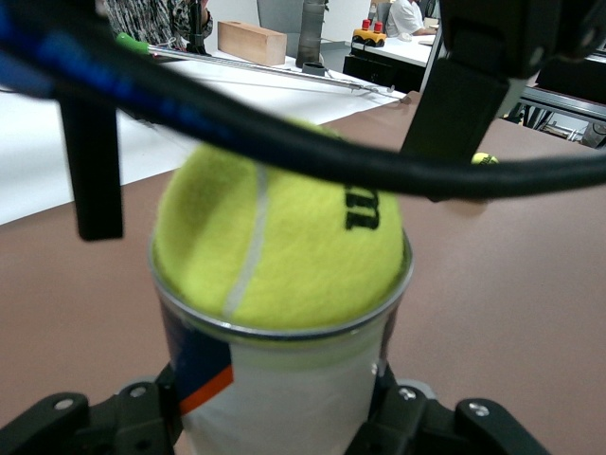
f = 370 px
distance camera to the tennis ball located at <279, 242> (centimeters):
8
sensor-to-spot at <178, 332> distance (centimeters):
9
the upright ball can located at <284, 398> z distance from camera (centimeters):
9
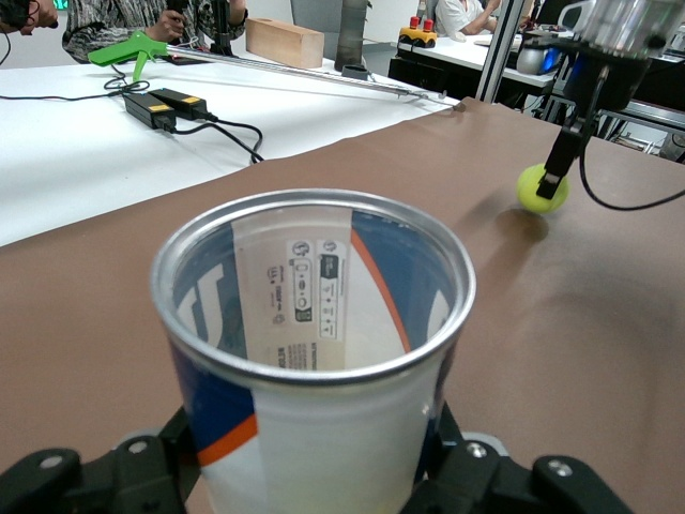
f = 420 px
distance camera to the tennis ball located at <527, 190> (centimeters):
59
sensor-to-can located at <310, 353> distance (centimeters):
18
the spot at <92, 484> z distance from camera (centimeters):
10
